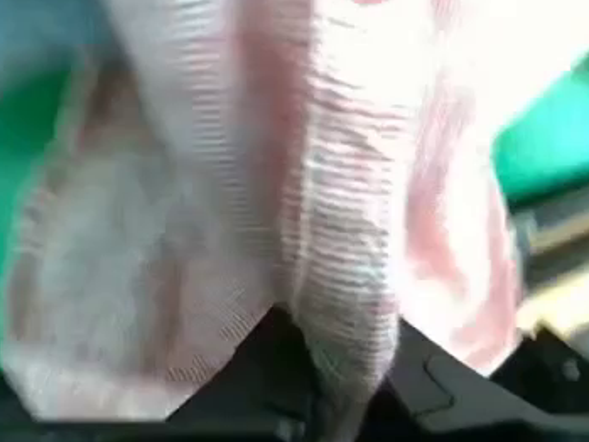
The depth of pixel x=122, y=115 is 14.6 centimetres.
The depth gap between pixel x=329, y=282 and the farther pixel x=583, y=235 is 28.9 centimetres.
Between pixel x=225, y=402 and pixel x=583, y=235, the distance is 36.6 centimetres.
Pixel x=225, y=402 is at a depth of 6.1 centimetres.
Pixel x=458, y=390 appears at a camera distance of 6.4 centimetres.
The straight-line distance between pixel x=458, y=390 and pixel x=286, y=53 is 5.0 centimetres.
